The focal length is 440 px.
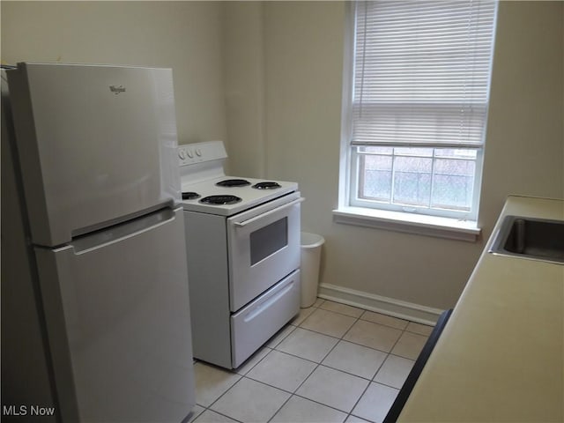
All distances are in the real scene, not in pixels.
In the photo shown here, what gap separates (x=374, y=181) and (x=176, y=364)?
180cm

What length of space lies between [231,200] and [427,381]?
159 cm

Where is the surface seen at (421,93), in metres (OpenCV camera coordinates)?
(0.86, -0.72, 2.71)

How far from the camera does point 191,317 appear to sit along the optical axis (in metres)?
2.44

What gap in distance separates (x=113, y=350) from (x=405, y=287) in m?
1.98

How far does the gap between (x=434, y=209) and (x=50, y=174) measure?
227cm

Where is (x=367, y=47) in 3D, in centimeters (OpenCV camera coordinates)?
(55, -105, 281)

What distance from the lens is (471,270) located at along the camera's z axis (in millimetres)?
2711

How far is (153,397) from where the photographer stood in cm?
181

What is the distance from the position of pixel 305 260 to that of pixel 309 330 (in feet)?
1.52

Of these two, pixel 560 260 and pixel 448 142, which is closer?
pixel 560 260

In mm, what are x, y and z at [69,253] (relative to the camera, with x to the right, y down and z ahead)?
(-673, 132, 1397)

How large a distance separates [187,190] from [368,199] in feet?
4.15

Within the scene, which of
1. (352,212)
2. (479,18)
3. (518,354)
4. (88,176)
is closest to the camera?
(518,354)

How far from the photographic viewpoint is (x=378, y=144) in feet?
9.53

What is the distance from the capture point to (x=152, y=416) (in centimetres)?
182

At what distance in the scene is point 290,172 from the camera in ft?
10.5

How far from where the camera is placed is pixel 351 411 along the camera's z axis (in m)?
2.11

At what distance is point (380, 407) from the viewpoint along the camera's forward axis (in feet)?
7.02

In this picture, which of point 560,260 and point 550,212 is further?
point 550,212

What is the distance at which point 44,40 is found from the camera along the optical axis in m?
2.00

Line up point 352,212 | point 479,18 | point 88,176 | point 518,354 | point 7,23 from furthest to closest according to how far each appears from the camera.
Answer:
point 352,212 → point 479,18 → point 7,23 → point 88,176 → point 518,354

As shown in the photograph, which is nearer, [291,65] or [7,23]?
[7,23]
